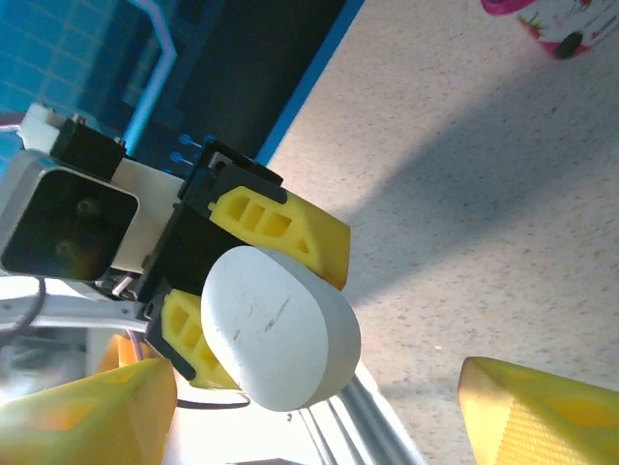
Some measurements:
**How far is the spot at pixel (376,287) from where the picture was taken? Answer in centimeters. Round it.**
41 cm.

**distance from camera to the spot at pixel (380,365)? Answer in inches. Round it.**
15 in.

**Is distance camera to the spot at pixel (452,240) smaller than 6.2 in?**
No.

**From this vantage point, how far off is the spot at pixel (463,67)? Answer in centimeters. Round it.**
41 cm.

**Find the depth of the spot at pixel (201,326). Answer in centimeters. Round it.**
15 cm.

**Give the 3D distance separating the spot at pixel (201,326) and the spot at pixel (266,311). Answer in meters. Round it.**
0.04 m.

